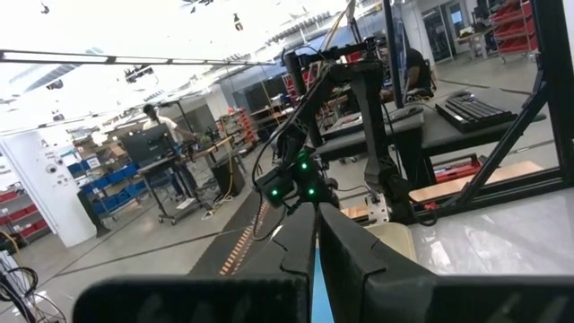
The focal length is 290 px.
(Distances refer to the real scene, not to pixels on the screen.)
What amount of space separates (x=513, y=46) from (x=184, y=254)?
16.954ft

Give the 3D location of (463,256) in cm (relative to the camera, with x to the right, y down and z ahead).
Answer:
(34.1, 18.0, 56.5)

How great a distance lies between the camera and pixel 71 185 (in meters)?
4.709

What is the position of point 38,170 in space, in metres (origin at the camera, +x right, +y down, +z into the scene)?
(-3.840, 0.086, 4.382)

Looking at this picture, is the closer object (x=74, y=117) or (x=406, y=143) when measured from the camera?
(x=406, y=143)

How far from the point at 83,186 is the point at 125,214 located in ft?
2.857

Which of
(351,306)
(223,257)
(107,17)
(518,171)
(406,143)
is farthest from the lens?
(107,17)

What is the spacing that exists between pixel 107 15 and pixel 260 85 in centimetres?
251.8

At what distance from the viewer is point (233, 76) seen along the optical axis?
535.6cm

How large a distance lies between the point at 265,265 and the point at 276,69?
558.8 cm

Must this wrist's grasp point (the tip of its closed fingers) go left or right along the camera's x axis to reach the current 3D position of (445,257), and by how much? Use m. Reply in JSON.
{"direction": "right", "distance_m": 0.302}

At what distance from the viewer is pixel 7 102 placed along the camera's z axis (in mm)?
4327

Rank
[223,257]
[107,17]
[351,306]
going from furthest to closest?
[107,17], [223,257], [351,306]

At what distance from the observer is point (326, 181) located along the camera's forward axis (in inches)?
27.42

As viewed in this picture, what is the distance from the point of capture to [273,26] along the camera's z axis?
16.673ft

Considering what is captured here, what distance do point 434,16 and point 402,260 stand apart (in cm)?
562.0

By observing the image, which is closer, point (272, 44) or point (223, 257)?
point (223, 257)

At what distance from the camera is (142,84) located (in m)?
5.198

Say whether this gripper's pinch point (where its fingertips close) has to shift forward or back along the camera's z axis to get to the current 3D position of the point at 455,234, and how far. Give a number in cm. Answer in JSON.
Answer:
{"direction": "forward", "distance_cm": 51.8}

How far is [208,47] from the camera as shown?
5.099 m

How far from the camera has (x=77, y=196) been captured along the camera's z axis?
4764mm

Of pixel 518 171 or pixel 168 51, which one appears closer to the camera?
pixel 518 171

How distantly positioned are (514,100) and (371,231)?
74.8cm

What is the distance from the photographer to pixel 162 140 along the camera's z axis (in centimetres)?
437.9

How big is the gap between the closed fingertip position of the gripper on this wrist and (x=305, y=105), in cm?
52.6

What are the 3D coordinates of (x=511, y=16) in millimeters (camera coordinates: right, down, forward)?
(3051, -2030, 3944)

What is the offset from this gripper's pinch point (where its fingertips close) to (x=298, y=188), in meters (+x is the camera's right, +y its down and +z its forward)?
(0.009, 0.035, 0.536)
